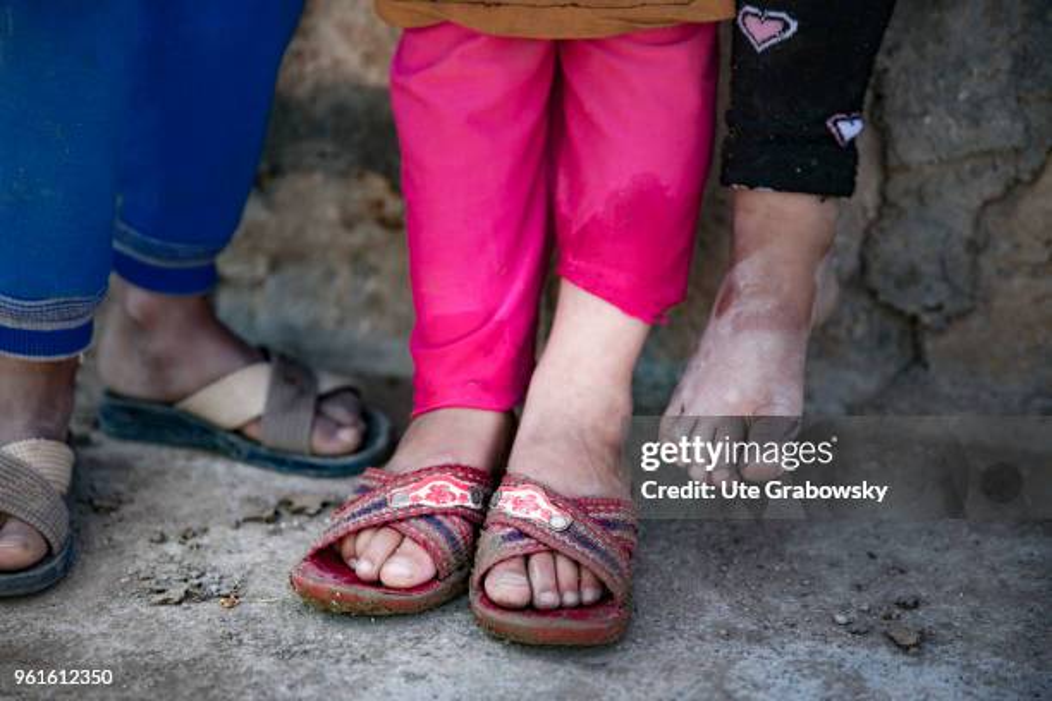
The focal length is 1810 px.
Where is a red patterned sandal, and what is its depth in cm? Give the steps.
Position in the image: (413, 516)
Opposite edges: (303, 598), (490, 481)
Size in pixels = √((490 − 303)² + (598 − 481)²) = 221 px
True size ≈ 13.0 cm
Depth = focal length × true size / size in pixels = 1810 × 13.0 / 221 = 106.5 cm
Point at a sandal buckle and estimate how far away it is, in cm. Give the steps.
Position in the image: (437, 493)
Opposite edges: (387, 497), (483, 493)
Size in pixels = √((483 − 387)² + (497 − 493)²) = 96 px
True size ≈ 5.7 cm
Depth = focal length × true size / size in pixels = 1810 × 5.7 / 96 = 107.5 cm
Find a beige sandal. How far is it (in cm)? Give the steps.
Position in the image: (243, 406)
Opposite edges: (102, 409), (391, 430)
Size in pixels = √((391 − 102)² + (430 − 409)²) = 290 px
True size ≈ 20.4 cm
Depth = focal length × true size / size in pixels = 1810 × 20.4 / 290 = 127.3 cm
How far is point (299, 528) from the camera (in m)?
1.171
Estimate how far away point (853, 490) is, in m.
1.206
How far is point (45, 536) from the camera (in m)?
1.070
